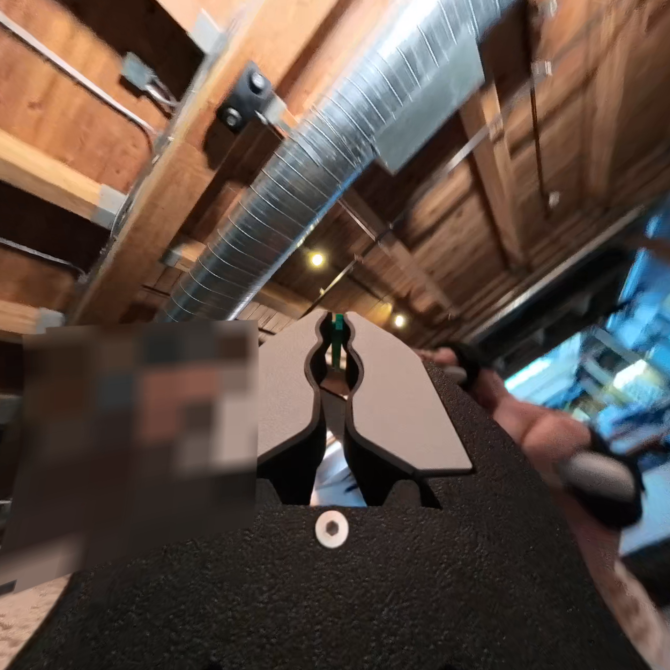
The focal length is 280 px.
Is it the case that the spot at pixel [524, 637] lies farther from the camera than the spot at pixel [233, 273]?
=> No
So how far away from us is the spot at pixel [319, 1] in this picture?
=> 4.4 ft
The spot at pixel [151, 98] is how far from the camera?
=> 5.8 ft
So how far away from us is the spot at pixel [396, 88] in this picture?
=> 4.8 ft
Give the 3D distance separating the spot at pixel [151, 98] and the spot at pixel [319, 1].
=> 3.8 ft
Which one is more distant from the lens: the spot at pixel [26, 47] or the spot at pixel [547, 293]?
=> The spot at pixel [547, 293]
